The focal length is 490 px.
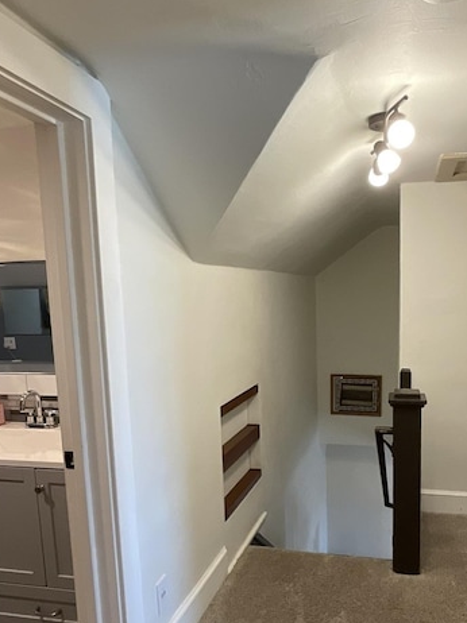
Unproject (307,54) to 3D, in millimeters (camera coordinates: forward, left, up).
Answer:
(1315, -203, 666)

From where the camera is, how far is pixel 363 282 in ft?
16.0

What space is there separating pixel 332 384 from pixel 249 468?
85.5 inches

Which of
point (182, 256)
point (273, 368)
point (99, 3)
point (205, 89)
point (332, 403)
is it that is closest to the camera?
point (99, 3)

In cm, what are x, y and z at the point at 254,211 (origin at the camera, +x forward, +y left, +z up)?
(205, -10, 40)

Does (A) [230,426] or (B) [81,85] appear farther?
(A) [230,426]

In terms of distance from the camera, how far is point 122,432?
1.60 meters

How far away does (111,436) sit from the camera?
5.09 feet

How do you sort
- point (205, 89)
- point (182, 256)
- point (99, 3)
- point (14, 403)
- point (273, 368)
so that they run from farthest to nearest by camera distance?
point (273, 368) → point (14, 403) → point (182, 256) → point (205, 89) → point (99, 3)

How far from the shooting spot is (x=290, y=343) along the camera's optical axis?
4067mm

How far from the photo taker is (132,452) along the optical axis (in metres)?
1.67

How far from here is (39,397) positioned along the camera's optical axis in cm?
261

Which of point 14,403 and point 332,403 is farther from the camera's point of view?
point 332,403

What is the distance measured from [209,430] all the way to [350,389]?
120 inches

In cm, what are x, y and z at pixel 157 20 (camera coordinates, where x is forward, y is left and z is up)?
(123, 16, 67)

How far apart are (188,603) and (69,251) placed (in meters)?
1.53

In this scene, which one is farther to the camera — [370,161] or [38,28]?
[370,161]

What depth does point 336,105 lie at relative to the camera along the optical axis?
5.36 feet

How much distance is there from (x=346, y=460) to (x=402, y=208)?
10.9 feet

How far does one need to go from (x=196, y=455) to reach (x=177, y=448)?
8.2 inches

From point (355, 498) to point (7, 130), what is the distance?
4760 millimetres

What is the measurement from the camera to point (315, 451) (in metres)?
5.03

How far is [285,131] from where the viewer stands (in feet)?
5.14
